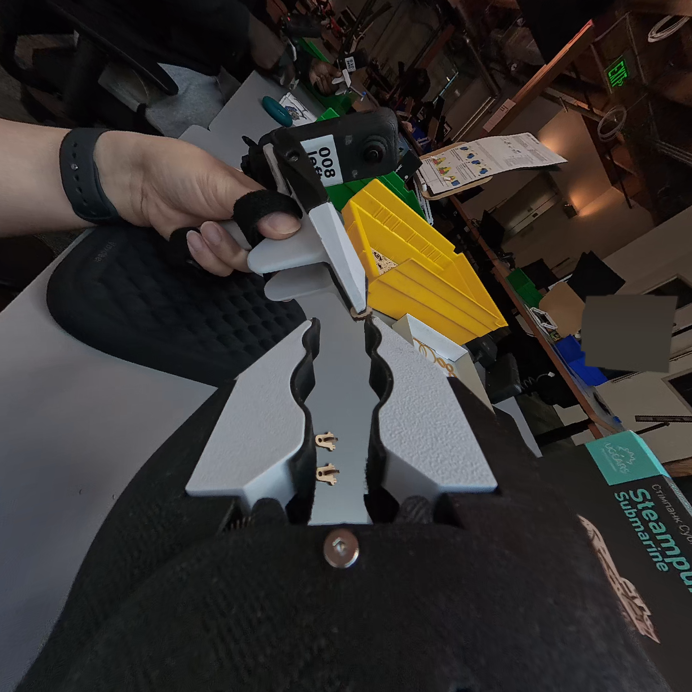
Tell me how far into the scene the yellow bin @ x=419, y=269 sits, measured from the camera. Give it in cm. -> 38.2 cm
i need the depth for the black mat @ x=150, y=300
Give it in cm. -> 20.1 cm
Tell me the depth offset from the spot at x=219, y=289 to the white box @ x=431, y=341. Give it in cm. -> 24.6 cm
Straight-line distance, the yellow bin @ x=419, y=269 to the black mat @ x=150, y=300 in cm? -> 30.2 cm
The spot at x=508, y=279 is it farther from camera than the spot at x=667, y=449? Write 1 for yes and 0 for no. -> 0
Figure out whether the spot at x=358, y=369 or the spot at x=555, y=616 is nearer the camera. -> the spot at x=555, y=616
Tell me the distance from the camera to the spot at x=644, y=218. Give it in cm. -> 477.6 cm
Measure the white box @ x=431, y=341 to the spot at x=644, y=218, straight line. Give it in cm. -> 673.5 cm
